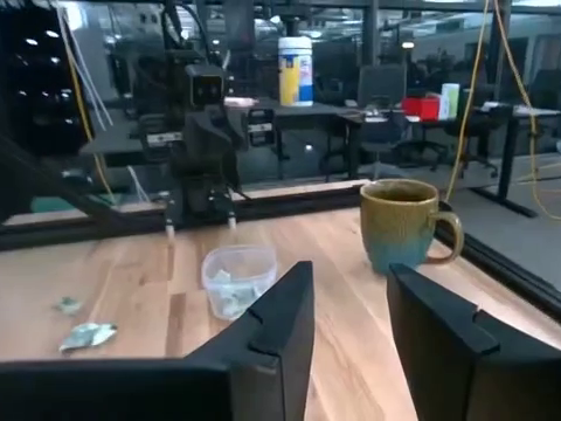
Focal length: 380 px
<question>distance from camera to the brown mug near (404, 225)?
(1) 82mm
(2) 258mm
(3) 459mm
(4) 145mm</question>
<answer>3</answer>
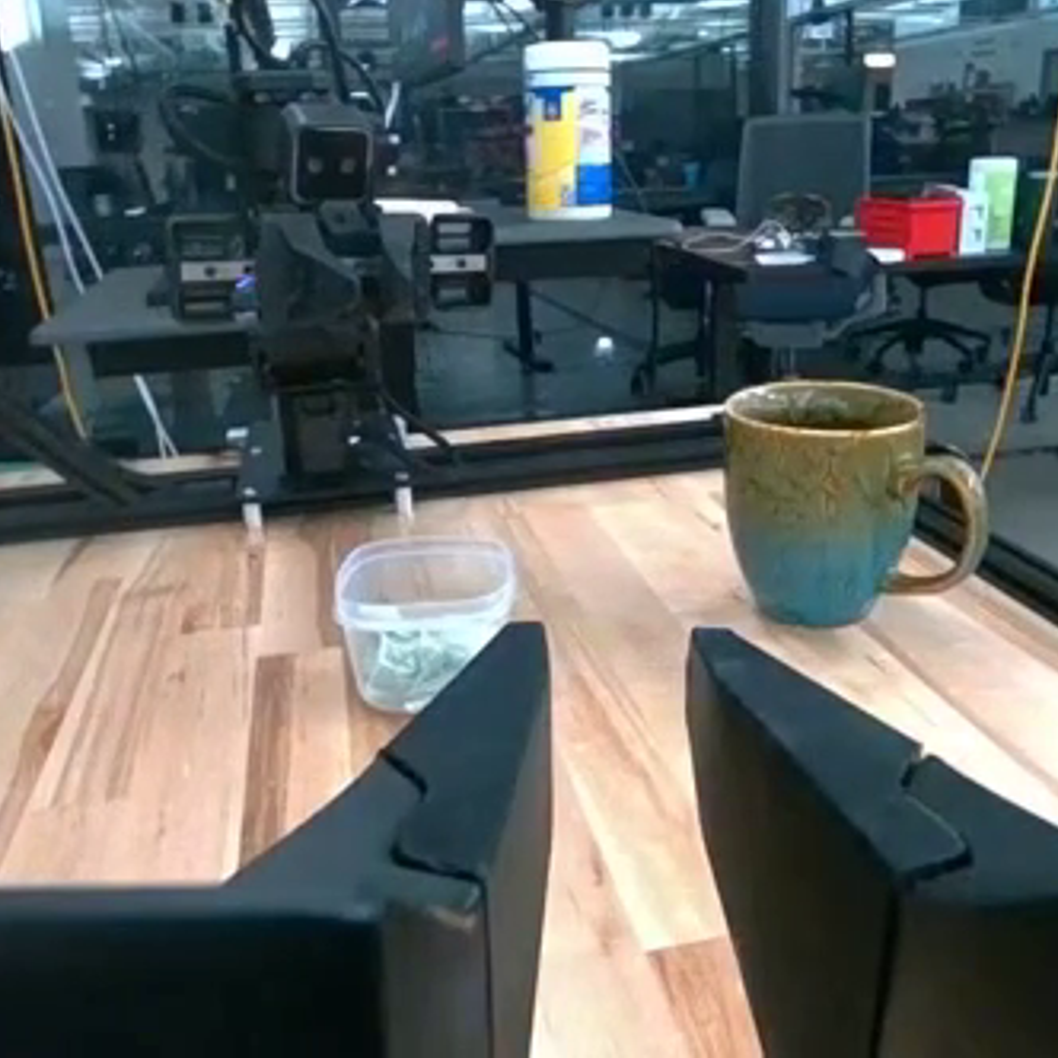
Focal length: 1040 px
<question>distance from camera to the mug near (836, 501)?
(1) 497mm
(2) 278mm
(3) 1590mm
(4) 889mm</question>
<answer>1</answer>
